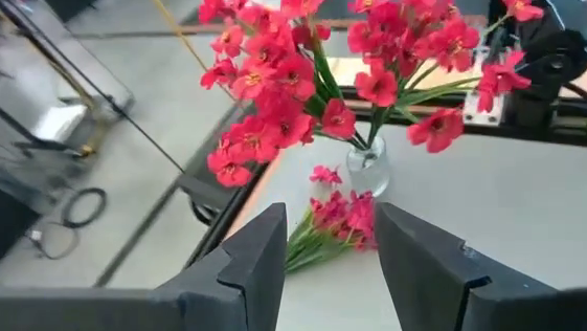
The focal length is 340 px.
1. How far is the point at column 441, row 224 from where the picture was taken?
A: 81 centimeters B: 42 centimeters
B
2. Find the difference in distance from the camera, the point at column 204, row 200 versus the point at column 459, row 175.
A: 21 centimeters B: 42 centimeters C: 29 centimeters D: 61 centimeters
D
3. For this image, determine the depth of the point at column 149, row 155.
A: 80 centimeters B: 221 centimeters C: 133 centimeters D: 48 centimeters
B
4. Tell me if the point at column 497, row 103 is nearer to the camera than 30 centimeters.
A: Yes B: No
B
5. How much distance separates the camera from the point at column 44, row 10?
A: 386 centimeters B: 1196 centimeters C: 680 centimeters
A
